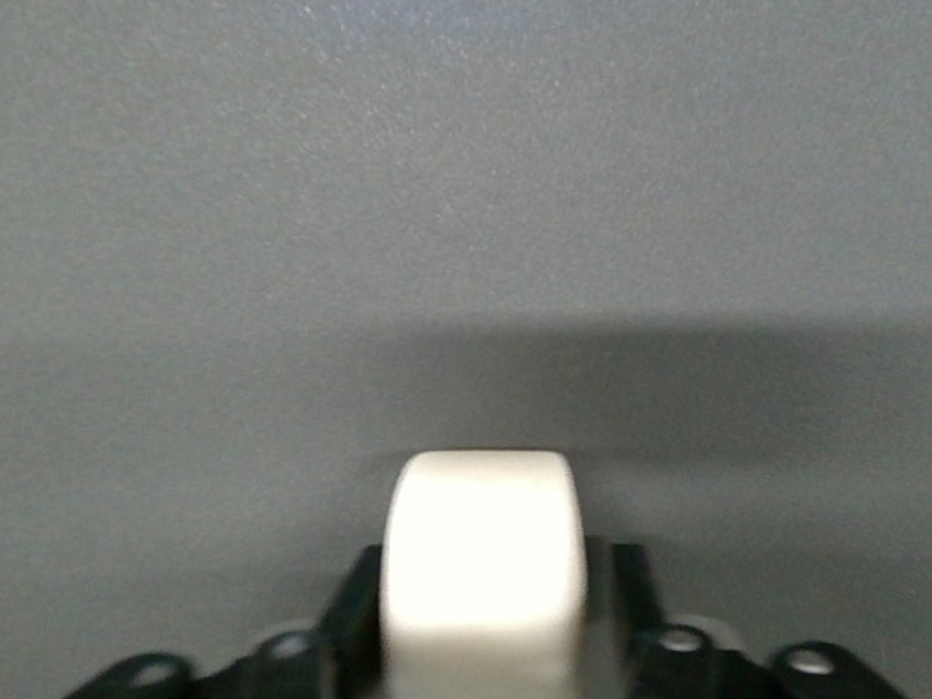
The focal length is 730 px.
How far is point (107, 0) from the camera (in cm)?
13.9
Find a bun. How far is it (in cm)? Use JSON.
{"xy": [483, 604], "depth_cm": 12.1}
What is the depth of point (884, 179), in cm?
14.6
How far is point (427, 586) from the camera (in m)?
0.12
